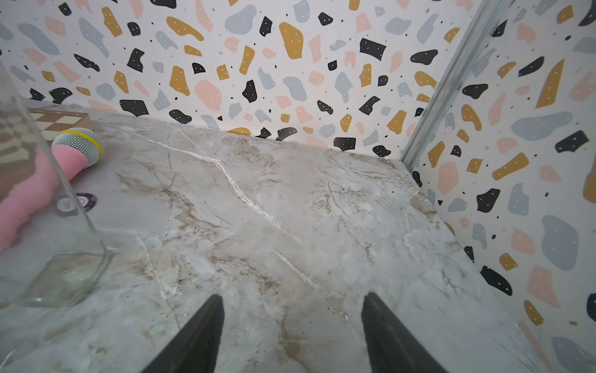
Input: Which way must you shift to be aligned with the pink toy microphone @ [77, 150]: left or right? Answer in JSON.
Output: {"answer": "left"}
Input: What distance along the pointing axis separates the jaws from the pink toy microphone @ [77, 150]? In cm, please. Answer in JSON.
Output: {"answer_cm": 20.6}
